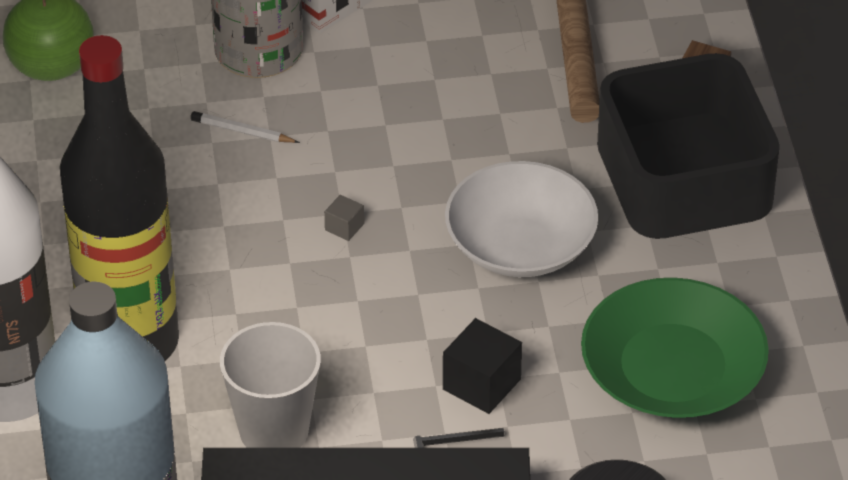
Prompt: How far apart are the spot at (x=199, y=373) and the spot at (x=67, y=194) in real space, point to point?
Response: 20 cm.

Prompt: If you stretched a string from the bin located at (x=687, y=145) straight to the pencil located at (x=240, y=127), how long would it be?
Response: 36 cm.

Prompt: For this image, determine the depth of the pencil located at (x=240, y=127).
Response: 263 cm.

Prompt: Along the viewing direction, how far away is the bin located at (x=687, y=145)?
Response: 262 cm.

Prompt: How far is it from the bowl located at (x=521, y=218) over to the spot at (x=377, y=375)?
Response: 20 cm.

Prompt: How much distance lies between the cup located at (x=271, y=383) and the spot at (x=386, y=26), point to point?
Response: 43 cm.

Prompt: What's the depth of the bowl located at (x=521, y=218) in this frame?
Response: 256 cm.

